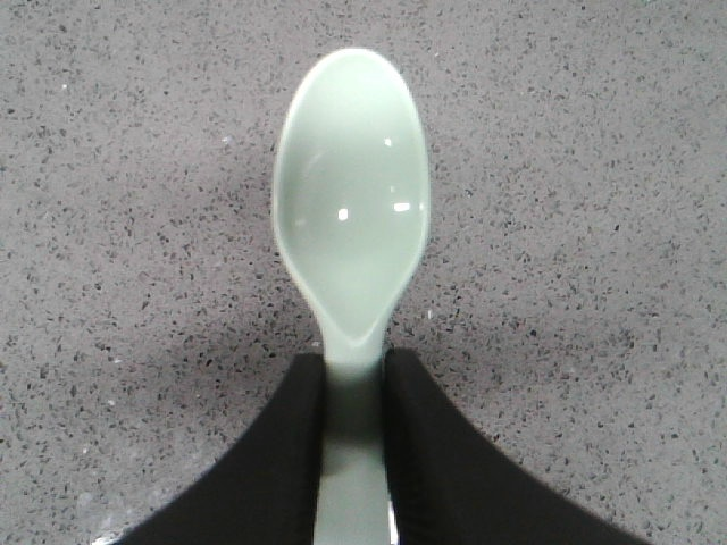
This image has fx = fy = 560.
is the camera less than 600 mm away from point (610, 343)
Yes or no? Answer: Yes
More than 110 mm between the camera and point (184, 365)? Yes or no? Answer: Yes
I'd like the distance from the camera to point (31, 215). Answer: 249 mm from the camera.
How far does the camera sit from point (650, 497)? Answer: Roughly 244 mm.
What is the distance between the camera and point (47, 76)? Answer: It's 266 mm away.
Is point (528, 466) at less than 400 mm from the camera? Yes or no? Answer: Yes
What's the camera's distance to point (217, 250)? Answer: Looks like 253 mm.
Please give distance of point (47, 76) from point (217, 250). Answer: 117 mm
